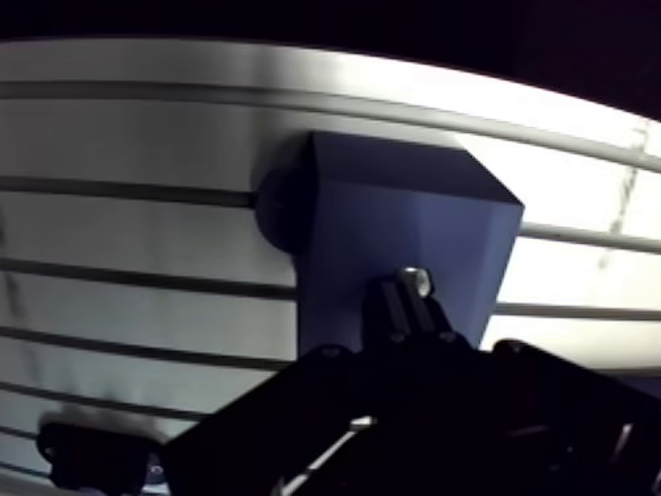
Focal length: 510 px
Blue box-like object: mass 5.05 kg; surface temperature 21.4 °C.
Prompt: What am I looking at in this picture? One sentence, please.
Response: A dark robotic gripper is in front of a blue, box-like object with a rounded part on its side, set against a pale surface with dark parallel lines.

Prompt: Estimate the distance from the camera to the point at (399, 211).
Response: 17.0 centimetres

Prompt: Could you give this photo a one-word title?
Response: Robotics

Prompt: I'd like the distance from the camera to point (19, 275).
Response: 24.8 centimetres

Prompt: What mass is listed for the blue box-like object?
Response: 5.05 kg

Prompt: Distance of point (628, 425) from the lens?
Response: 9.8 centimetres

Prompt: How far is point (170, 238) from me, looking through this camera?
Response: 24.4 centimetres

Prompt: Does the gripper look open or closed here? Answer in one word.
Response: Closed

